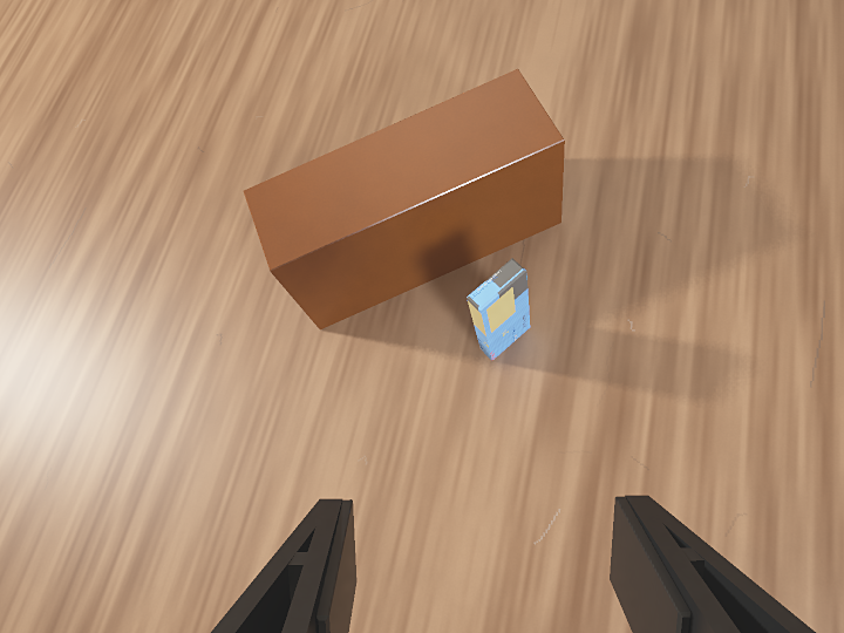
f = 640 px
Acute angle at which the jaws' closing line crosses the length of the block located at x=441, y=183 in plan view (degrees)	21°
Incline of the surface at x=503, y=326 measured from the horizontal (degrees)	90°
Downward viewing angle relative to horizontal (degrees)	65°
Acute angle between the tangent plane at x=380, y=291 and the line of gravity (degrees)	0°
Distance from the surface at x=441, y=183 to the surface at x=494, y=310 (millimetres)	51 mm
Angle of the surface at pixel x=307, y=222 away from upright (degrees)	90°
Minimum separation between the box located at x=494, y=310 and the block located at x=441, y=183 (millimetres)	33 mm
